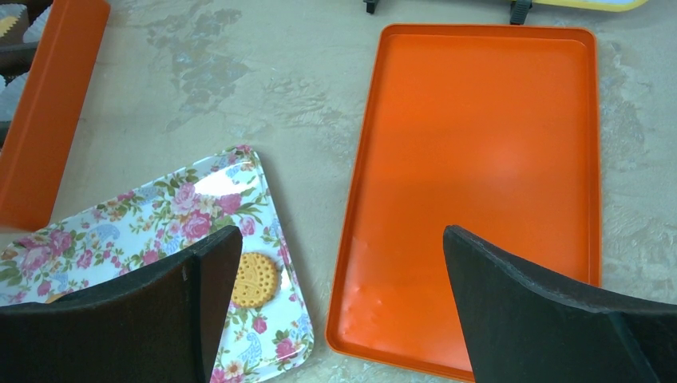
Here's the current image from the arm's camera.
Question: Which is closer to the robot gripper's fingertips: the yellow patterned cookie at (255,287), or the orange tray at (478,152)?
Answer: the yellow patterned cookie

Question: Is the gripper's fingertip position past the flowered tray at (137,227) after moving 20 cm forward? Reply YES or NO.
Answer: YES

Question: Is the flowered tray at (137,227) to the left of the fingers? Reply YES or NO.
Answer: YES

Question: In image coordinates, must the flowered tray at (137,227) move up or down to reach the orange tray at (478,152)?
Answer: up

